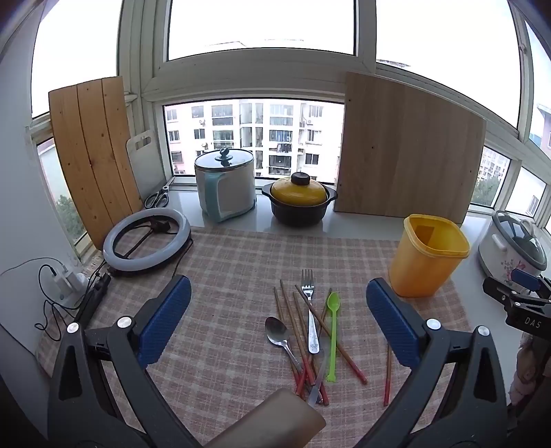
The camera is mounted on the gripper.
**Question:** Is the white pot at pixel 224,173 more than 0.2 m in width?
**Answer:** No.

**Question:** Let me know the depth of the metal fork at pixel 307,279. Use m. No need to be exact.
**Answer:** Maybe 0.41 m.

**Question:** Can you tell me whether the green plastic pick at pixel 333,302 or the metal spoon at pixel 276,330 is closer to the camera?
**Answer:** The metal spoon, I think.

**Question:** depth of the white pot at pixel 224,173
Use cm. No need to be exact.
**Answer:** Approximately 50 cm.

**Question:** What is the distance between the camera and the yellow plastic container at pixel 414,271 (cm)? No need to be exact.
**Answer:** Depth: 32 cm.

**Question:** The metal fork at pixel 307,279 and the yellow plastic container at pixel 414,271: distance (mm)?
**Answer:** I get 213 mm.

